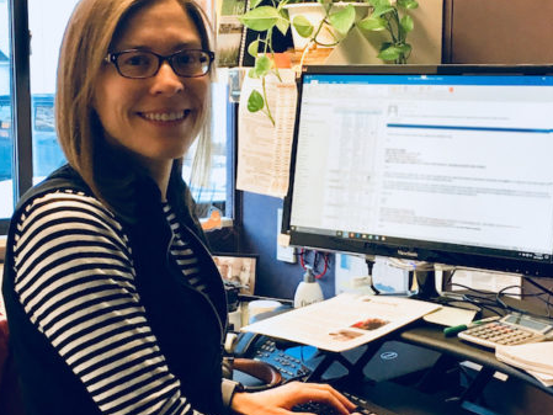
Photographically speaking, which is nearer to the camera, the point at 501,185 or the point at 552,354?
the point at 552,354

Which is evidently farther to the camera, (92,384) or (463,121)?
(463,121)

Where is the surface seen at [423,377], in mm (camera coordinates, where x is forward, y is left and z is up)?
(1518, -263, -305)

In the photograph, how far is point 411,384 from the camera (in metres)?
1.52

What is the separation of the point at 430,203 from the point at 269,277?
1091mm

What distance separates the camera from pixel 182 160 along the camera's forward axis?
4.58 ft

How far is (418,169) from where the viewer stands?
147 cm

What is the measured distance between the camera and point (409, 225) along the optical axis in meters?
1.48

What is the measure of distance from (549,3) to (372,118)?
1.28 feet

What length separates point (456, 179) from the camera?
1424mm

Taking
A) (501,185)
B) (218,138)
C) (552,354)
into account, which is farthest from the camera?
(218,138)

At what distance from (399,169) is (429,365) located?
1.21 feet

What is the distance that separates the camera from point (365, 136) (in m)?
1.52

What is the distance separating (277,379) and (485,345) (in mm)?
377

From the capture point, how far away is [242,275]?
93.1 inches

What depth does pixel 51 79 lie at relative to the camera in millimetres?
2639

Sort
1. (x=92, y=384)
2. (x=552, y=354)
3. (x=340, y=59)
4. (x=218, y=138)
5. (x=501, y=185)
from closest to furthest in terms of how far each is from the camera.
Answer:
(x=92, y=384) → (x=552, y=354) → (x=501, y=185) → (x=340, y=59) → (x=218, y=138)

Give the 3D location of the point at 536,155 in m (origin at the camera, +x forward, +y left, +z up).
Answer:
(1.36, -0.41, 0.08)

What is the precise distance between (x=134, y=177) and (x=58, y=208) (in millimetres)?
140

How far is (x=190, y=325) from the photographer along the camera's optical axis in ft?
3.67

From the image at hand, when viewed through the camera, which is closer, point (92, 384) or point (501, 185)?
point (92, 384)

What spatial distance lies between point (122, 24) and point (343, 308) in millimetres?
658

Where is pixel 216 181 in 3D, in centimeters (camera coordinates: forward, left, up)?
(271, 19, 8)
